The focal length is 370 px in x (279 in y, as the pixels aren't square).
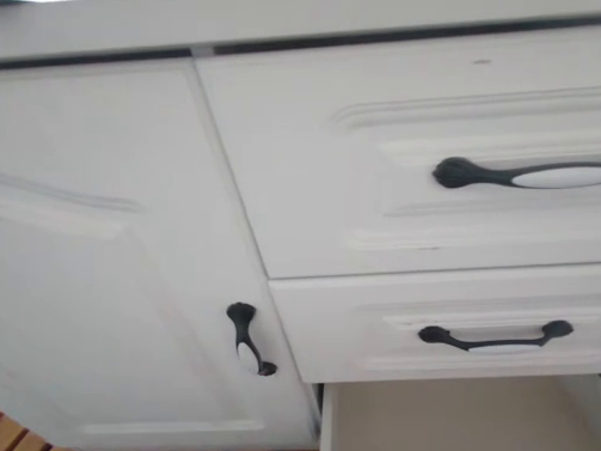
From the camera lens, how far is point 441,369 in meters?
0.39

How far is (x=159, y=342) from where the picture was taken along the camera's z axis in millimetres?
385

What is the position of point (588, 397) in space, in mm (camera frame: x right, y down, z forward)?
(381, 303, 424)

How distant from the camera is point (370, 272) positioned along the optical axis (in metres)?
0.30

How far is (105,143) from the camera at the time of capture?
24.4 cm

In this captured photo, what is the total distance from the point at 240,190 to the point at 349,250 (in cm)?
9.7

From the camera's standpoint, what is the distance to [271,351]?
0.38 metres

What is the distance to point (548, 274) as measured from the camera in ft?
0.90

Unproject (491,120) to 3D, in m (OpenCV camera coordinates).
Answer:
(0.110, -0.079, 0.210)

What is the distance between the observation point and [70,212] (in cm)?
28.4

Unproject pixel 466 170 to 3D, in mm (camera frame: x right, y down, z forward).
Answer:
(98, -43, 214)

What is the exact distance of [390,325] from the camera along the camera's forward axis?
0.34 metres

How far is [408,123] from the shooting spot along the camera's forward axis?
0.22 m

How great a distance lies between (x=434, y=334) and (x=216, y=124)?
28.4 centimetres

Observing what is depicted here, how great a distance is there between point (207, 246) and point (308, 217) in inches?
3.33
